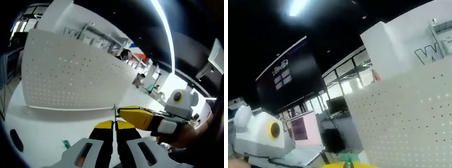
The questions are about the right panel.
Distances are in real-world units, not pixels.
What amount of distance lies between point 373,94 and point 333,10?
238.1 cm

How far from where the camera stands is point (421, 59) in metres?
2.208

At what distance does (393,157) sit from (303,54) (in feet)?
2.194

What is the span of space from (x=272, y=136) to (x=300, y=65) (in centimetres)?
55.6

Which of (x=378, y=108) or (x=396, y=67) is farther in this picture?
(x=396, y=67)

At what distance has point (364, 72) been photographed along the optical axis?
4157 mm

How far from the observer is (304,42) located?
647 millimetres

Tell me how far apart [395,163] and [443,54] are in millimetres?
1983

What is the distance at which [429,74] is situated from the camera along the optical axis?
244 millimetres

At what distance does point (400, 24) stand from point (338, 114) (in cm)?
277.5

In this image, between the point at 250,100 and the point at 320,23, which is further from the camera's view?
the point at 250,100

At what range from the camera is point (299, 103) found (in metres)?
0.675

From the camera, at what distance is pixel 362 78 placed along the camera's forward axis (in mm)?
4264

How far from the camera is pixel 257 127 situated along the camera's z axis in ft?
0.397

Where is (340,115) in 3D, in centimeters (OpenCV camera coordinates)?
(1.2, 73.5, 274.6)

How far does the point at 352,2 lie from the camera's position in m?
2.030

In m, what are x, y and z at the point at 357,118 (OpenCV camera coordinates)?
(0.068, 0.137, 0.465)

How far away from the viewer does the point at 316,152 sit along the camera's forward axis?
0.616m

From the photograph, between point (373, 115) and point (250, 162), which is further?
point (373, 115)

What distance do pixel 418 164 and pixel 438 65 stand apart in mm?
325

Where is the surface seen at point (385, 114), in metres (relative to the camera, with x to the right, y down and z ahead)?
(0.150, 0.098, 0.362)

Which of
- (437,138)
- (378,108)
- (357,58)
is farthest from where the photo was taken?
(357,58)

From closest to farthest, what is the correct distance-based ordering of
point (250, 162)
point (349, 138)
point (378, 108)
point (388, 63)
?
1. point (250, 162)
2. point (378, 108)
3. point (349, 138)
4. point (388, 63)
